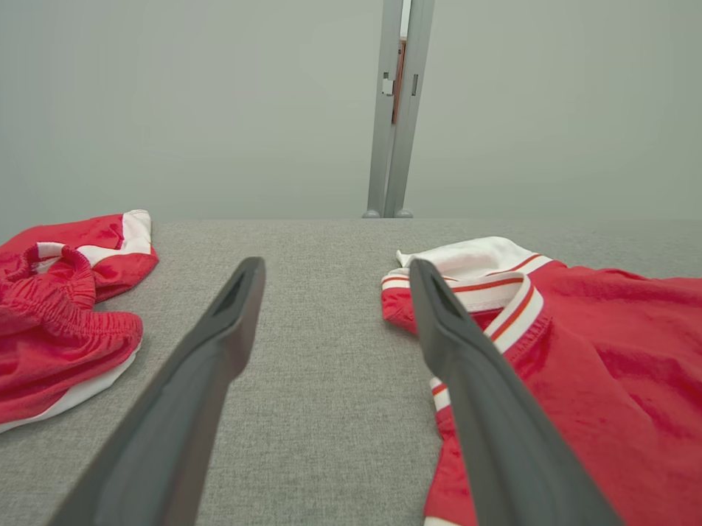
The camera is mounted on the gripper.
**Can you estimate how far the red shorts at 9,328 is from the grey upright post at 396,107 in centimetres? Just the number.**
62.7

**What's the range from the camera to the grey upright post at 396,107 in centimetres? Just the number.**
64.7

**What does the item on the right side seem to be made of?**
It seems to be made of soft fabric.

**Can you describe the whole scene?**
Two red and white garments lie on a grey textured surface, one on the left and one on the right. Two dark gripper fingers reach in from the bottom of the view. Behind the surface are pale panels with grey uprights between them.

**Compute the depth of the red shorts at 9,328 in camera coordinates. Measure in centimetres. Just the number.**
17.2

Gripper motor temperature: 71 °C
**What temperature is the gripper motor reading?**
The gripper motor is reading 71 °C.

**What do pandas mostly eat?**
Pandas mostly eat bamboo.

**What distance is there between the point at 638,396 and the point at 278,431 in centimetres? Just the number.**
21.0

